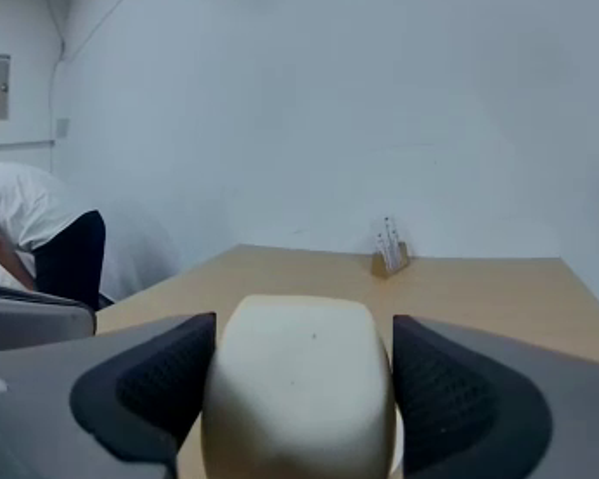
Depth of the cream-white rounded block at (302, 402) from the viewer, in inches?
3 inches
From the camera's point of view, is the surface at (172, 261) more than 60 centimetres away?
yes
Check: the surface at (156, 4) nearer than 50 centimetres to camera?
no
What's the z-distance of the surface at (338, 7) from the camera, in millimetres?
552 millimetres
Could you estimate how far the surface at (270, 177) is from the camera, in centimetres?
81 centimetres
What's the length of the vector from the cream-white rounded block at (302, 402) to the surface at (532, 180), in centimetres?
67 centimetres
